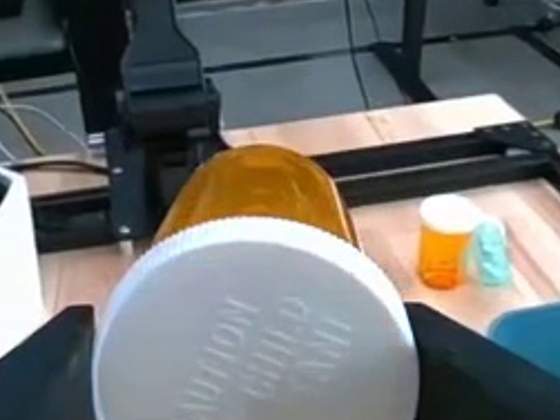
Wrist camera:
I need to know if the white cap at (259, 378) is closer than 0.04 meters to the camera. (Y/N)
N
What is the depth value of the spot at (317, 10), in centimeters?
roughly 356.7 centimeters
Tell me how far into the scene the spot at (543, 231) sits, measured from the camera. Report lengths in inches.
roughly 26.6 inches
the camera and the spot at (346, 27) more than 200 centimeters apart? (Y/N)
Y
